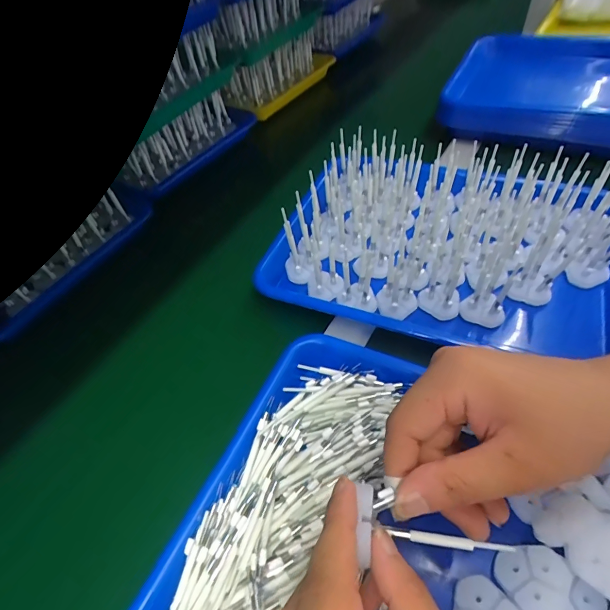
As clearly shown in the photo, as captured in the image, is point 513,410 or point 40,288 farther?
point 40,288

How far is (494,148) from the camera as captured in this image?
0.388 m

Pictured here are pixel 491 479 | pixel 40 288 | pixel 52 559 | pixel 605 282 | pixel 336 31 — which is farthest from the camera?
pixel 336 31

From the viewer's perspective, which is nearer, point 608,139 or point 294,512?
point 294,512

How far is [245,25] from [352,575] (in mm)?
685

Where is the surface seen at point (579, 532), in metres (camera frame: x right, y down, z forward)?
(0.154, 0.128, 0.214)

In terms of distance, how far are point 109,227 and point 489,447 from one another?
1.556 feet

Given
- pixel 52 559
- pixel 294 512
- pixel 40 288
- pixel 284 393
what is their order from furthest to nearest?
pixel 52 559, pixel 40 288, pixel 284 393, pixel 294 512

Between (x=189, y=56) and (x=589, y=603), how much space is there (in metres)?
0.658

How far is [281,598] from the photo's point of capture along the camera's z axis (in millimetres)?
219

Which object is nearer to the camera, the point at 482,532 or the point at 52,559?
the point at 482,532

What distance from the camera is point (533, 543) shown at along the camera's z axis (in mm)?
227

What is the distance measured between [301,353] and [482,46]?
58.7 centimetres

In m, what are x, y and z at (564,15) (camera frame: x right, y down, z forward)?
(0.490, -0.546, 0.722)

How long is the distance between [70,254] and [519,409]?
46.8 centimetres

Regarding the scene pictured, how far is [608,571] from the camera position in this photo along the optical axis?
20.5 cm

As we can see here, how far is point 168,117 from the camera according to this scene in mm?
512

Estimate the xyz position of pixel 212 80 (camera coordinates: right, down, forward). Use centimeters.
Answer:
(-13.2, -32.2, 54.9)

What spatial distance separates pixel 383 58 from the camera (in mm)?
930

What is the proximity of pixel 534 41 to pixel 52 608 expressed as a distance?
1.110 meters

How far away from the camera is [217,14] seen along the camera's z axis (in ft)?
1.652

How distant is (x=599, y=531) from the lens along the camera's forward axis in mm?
212

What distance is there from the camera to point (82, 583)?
0.574 m
